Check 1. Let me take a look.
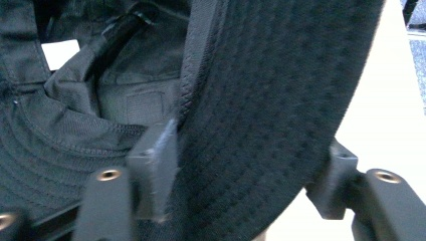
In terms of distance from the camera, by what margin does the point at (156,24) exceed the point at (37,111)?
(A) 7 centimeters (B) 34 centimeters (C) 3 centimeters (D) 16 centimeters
C

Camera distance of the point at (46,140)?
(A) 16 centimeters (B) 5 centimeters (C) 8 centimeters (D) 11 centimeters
A

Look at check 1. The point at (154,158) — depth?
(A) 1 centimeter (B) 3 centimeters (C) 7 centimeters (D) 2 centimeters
C

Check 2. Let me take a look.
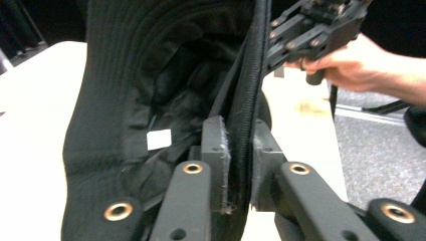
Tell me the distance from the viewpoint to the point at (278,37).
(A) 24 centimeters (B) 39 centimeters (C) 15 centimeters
A

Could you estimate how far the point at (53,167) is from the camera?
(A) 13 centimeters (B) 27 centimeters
B

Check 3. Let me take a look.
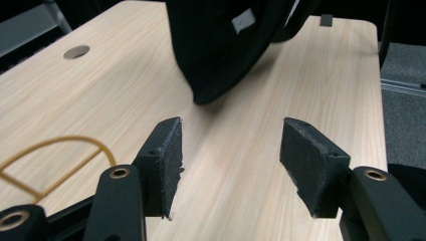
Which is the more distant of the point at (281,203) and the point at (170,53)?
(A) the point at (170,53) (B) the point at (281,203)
A

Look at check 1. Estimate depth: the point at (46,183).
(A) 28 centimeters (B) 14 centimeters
B

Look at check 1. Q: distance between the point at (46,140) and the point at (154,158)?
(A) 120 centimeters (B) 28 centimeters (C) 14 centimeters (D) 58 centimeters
C

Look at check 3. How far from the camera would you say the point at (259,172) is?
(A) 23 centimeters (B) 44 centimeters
A

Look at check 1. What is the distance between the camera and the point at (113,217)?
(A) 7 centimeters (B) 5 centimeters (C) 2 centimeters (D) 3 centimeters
B

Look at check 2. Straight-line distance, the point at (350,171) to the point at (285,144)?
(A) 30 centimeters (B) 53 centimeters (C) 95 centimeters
C

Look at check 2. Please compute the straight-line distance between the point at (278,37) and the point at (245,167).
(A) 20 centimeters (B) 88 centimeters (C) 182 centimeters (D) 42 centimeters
A

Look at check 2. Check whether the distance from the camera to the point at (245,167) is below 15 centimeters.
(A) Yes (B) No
A

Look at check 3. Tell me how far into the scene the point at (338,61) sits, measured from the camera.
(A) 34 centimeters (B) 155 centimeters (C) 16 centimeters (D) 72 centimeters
A

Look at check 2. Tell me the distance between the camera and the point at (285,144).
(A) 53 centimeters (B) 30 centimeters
B

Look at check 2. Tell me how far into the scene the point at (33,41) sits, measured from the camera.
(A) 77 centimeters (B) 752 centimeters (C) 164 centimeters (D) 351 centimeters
C

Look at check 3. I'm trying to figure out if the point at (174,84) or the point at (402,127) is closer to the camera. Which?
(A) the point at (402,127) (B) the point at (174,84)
B

